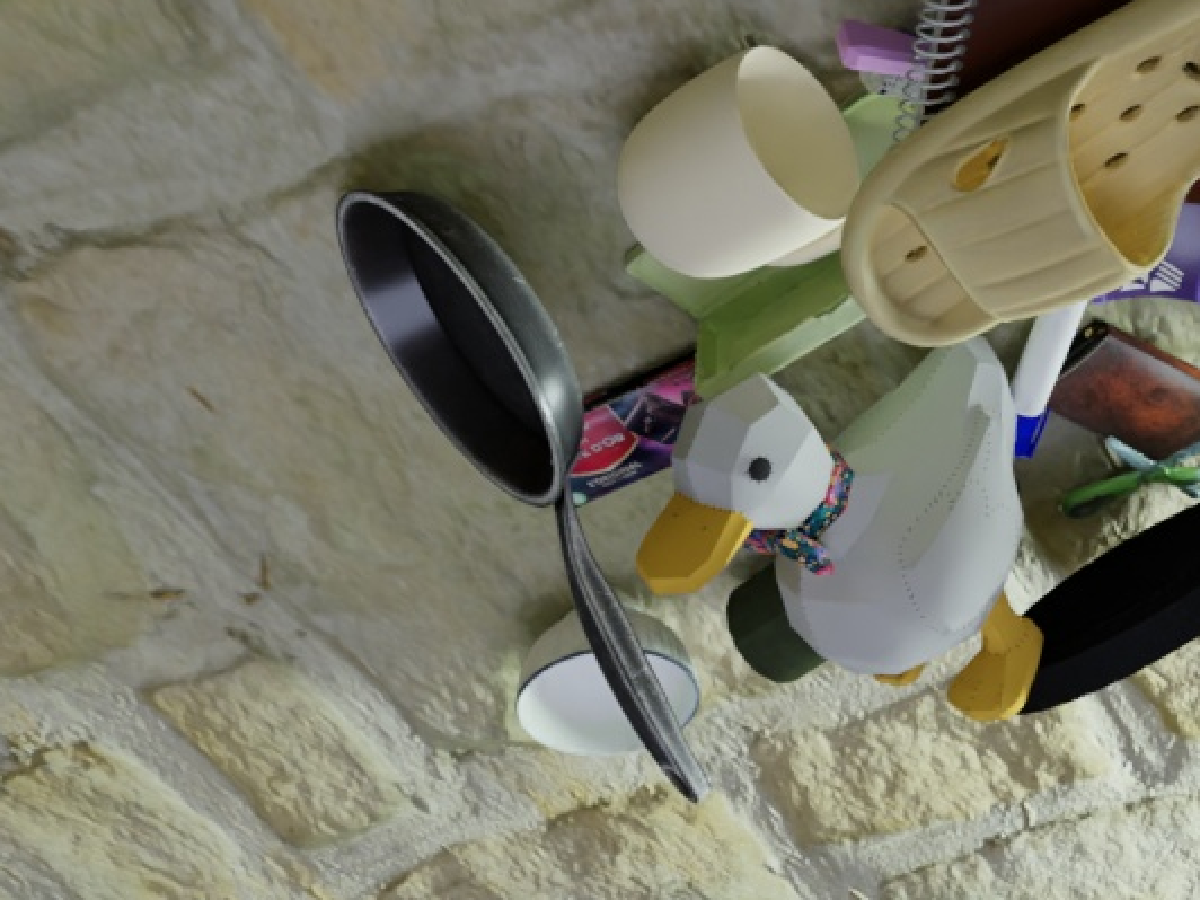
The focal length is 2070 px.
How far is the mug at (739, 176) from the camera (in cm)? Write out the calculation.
Endpoints: (616, 170), (862, 170)
Physical size ≈ 12.3 cm
Size in pixels = 862 - 616 = 246 px
Depth = focal length * physical size / size in pixels = 2070 * 12.3 / 246 = 103.5 cm
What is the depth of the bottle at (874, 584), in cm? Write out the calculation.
Endpoints: (734, 589), (1004, 587)
Physical size ≈ 16.8 cm
Size in pixels = sqrt((1004 - 734)^2 + (589 - 587)^2) = 270 px
Depth = focal length * physical size / size in pixels = 2070 * 16.8 / 270 = 128.8 cm
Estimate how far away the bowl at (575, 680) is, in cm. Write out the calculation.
Endpoints: (516, 692), (700, 692)
Physical size ≈ 11.9 cm
Size in pixels = 700 - 516 = 184 px
Depth = focal length * physical size / size in pixels = 2070 * 11.9 / 184 = 133.9 cm
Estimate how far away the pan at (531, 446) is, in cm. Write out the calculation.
Endpoints: (337, 209), (705, 786)
Physical size ≈ 34.9 cm
Size in pixels = sqrt((705 - 337)^2 + (786 - 209)^2) = 684 px
Depth = focal length * physical size / size in pixels = 2070 * 34.9 / 684 = 105.6 cm
